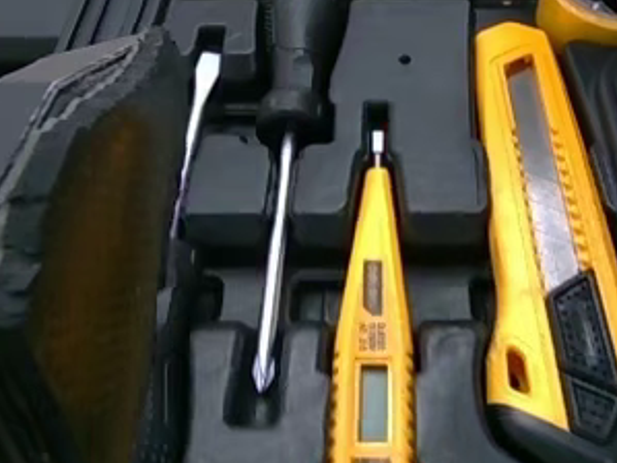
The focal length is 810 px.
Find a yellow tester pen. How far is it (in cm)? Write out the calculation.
Pixel: (372, 416)
Edge pixels: (335, 341), (411, 341)
Apparent size = 411 - 335 = 76 px
Actual size ≈ 1.7 cm
Depth = focal length * actual size / apparent size = 810 * 1.7 / 76 = 18.1 cm
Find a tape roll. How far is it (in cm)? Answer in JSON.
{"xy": [570, 17], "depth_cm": 25.3}
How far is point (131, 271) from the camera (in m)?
0.08
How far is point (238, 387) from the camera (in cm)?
17.8
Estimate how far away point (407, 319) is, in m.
0.19
